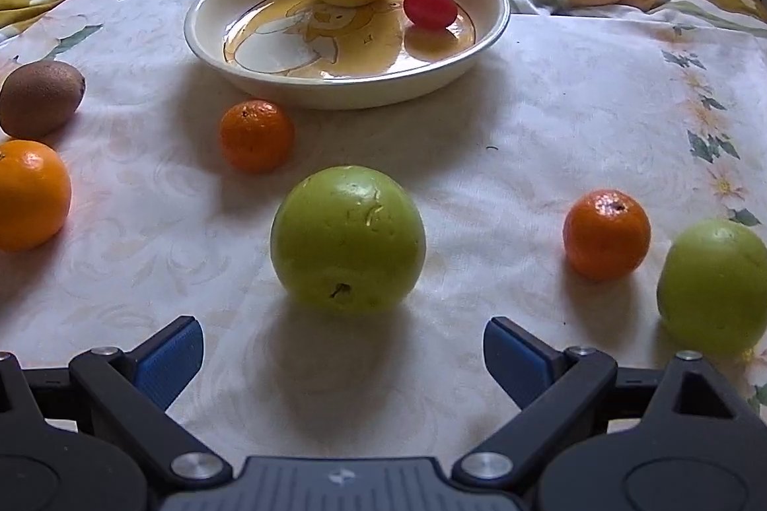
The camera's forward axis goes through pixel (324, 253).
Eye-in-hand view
Report x, y, z in cm for the green apple, relative to the camera, with axes x right, y down, z forward.
0.3, 1.3, 15.4

